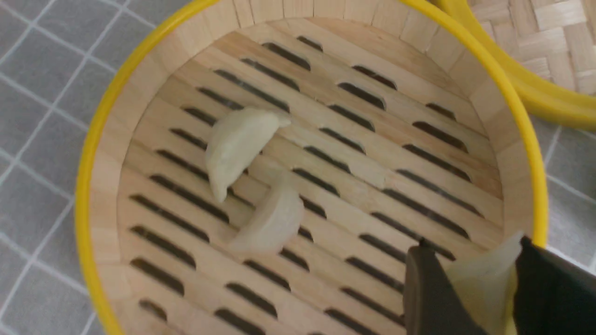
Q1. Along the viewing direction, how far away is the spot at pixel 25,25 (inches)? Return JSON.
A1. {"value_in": 11.5}

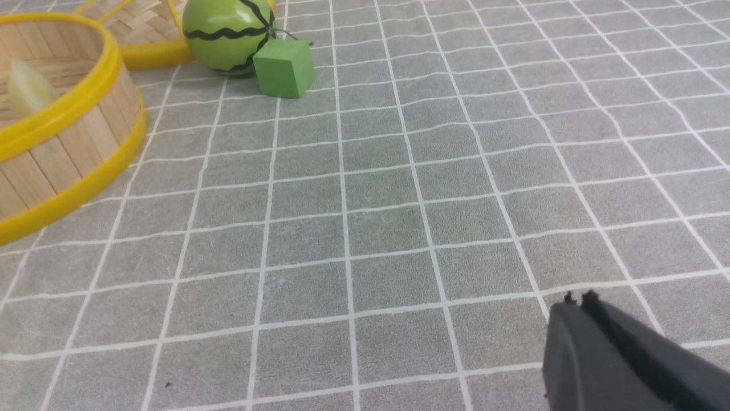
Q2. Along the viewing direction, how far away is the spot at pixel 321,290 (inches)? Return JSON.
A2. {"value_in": 11.2}

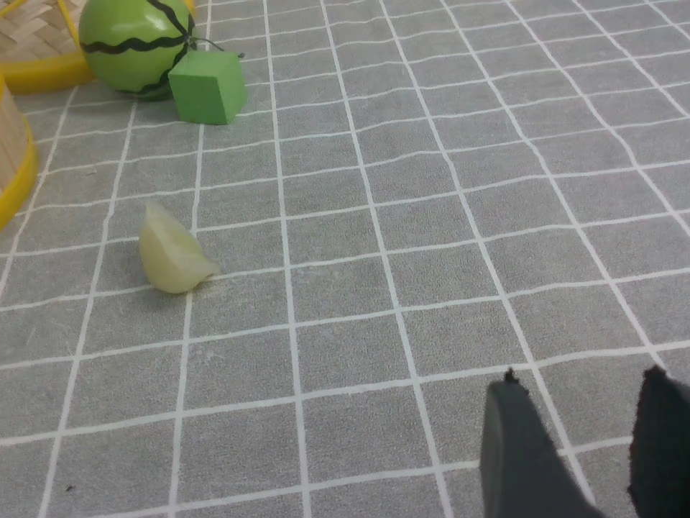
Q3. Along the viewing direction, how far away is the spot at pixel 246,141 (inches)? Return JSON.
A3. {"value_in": 16.3}

